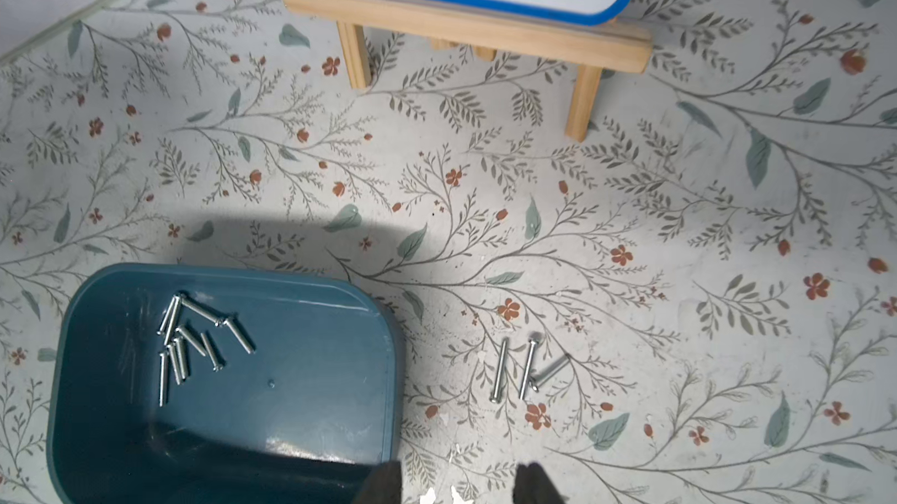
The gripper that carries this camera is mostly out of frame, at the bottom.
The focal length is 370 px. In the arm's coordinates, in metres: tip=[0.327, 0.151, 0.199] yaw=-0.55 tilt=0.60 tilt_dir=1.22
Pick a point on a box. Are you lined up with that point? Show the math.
Box: pixel (188, 342)
Spot straight below the gripper: (500, 375)
Error right in the picture ≈ -0.264 m
Error up in the picture ≈ 0.020 m
Picture right, in the arm's axes = (cos(yaw), sin(yaw)) = (cos(-0.55), sin(-0.55)) = (0.853, -0.523)
Picture up, in the arm's axes = (-sin(yaw), cos(yaw)) = (0.523, 0.853)
Move = error right × picture right + error up × picture up = -0.264 × (0.853, -0.523) + 0.020 × (0.523, 0.853) = (-0.215, 0.155) m
New position = tip + move = (0.327, 0.151) + (-0.215, 0.155) = (0.112, 0.306) m
Length of the move = √((-0.215)² + 0.155²) = 0.265 m
Lined up (within 0.02 m)? 0.265 ≥ 0.02, so no
